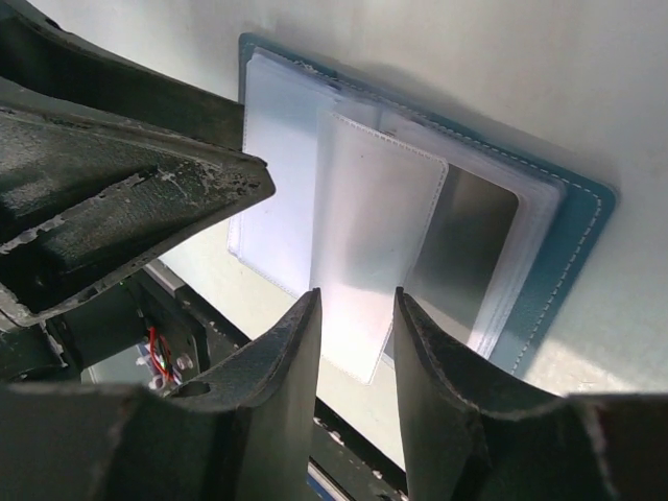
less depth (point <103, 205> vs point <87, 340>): point <103, 205>
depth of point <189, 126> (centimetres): 19
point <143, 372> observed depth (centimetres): 44
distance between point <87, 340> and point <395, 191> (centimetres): 30
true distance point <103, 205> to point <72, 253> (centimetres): 2
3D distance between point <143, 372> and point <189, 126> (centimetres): 32
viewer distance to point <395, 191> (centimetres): 15
